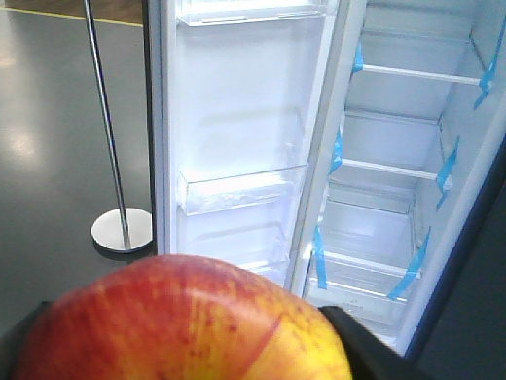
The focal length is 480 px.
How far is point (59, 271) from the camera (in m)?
1.850
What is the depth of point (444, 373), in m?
1.339
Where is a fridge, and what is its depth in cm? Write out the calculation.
Position in the image: (327, 133)
Edges: (152, 177), (488, 177)
Apparent size = 488 - 152 = 336 px
True size ≈ 74.1 cm
Distance = focal length * true size / apparent size = 480 * 74.1 / 336 = 105.9 cm
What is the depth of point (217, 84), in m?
0.913
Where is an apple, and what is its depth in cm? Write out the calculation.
Position in the image: (182, 361)
Edges: (18, 361), (345, 361)
Apparent size = 345 - 18 = 327 px
True size ≈ 6.2 cm
Distance = focal length * true size / apparent size = 480 * 6.2 / 327 = 9.1 cm
